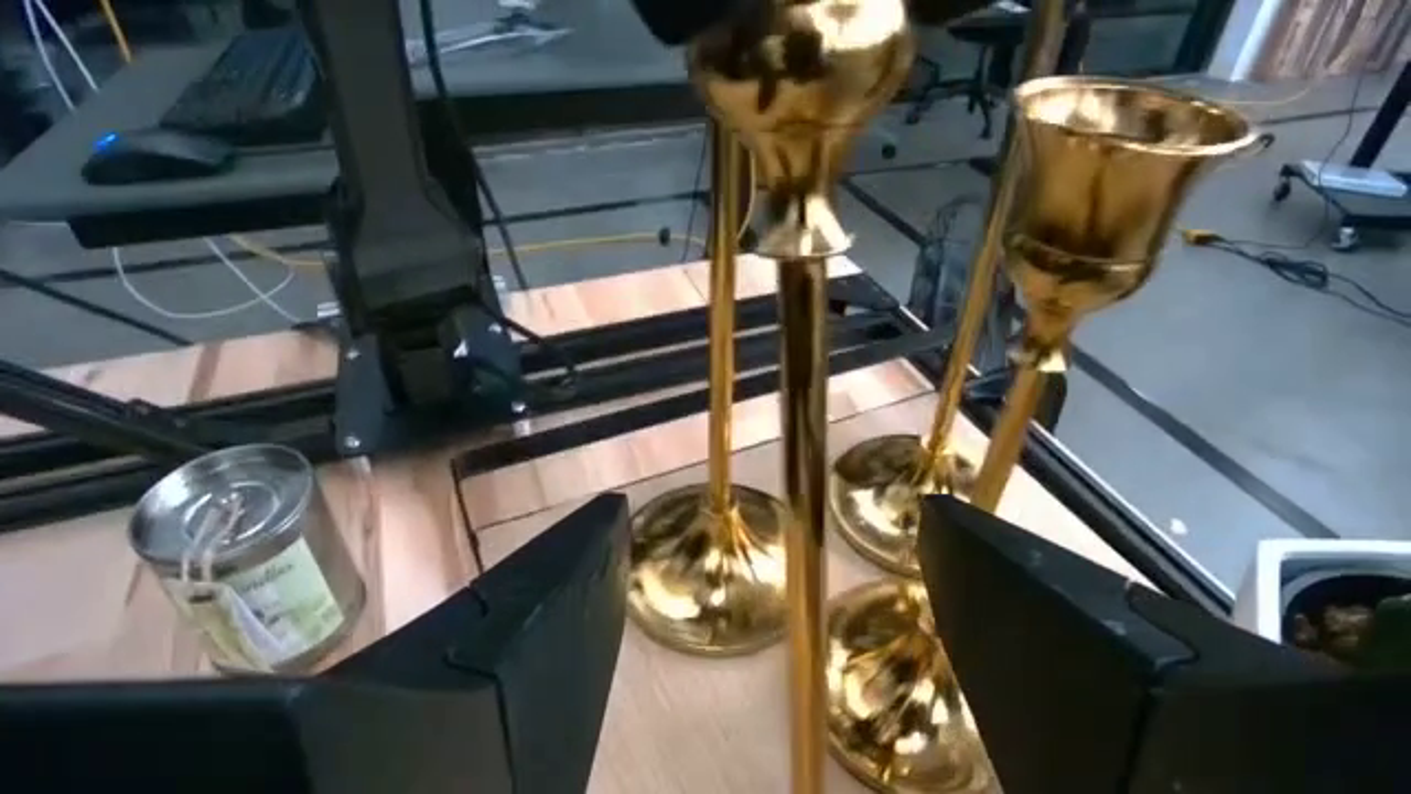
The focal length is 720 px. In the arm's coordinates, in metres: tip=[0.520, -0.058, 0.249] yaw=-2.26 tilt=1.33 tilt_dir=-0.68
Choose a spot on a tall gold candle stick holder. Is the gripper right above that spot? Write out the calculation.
Tall gold candle stick holder: pixel (708, 530)
Where the gripper would land: (789, 519)
Offset right in the image: about -0.015 m
Offset up in the image: about 0.080 m
Image right, in the arm's axes = (cos(yaw), sin(yaw)) = (cos(-2.26), sin(-2.26)) = (-0.636, -0.772)
Image up, in the arm's axes = (-sin(yaw), cos(yaw)) = (0.772, -0.636)
Move = offset right * image right + offset up * image up = -0.015 * (-0.636, -0.772) + 0.080 * (0.772, -0.636) = (0.071, -0.039) m
New position = tip + move = (0.520, -0.058) + (0.071, -0.039) = (0.591, -0.097) m
Length of the move = sqrt(0.071^2 + (-0.039)^2) = 0.081 m
Lined up (within 0.02 m)? 0.081 >= 0.02, so no
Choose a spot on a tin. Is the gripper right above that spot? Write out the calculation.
Tin: pixel (232, 532)
Where the gripper would land: (789, 519)
Offset right in the image: about -0.228 m
Offset up in the image: about 0.145 m
Image right, in the arm's axes = (cos(yaw), sin(yaw)) = (cos(-2.26), sin(-2.26)) = (-0.636, -0.772)
Image up, in the arm's axes = (-sin(yaw), cos(yaw)) = (0.772, -0.636)
Move = offset right * image right + offset up * image up = -0.228 * (-0.636, -0.772) + 0.145 * (0.772, -0.636) = (0.257, 0.084) m
New position = tip + move = (0.520, -0.058) + (0.257, 0.084) = (0.777, 0.026) m
Length of the move = sqrt(0.257^2 + 0.084^2) = 0.270 m
Lined up (within 0.02 m)? 0.270 >= 0.02, so no
